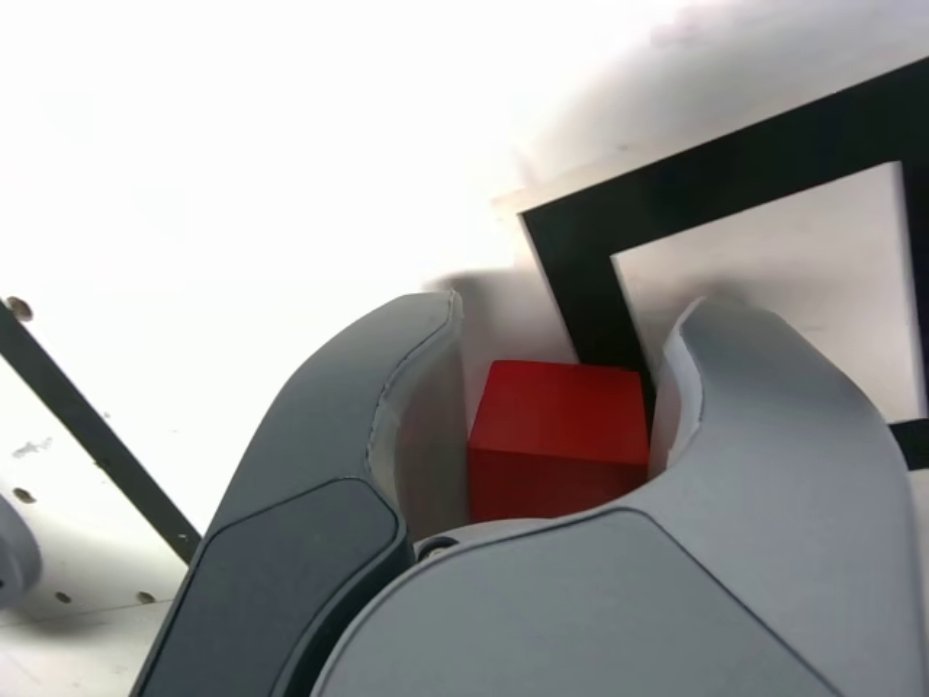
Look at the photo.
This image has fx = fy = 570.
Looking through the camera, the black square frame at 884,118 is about 11.6 centimeters away.
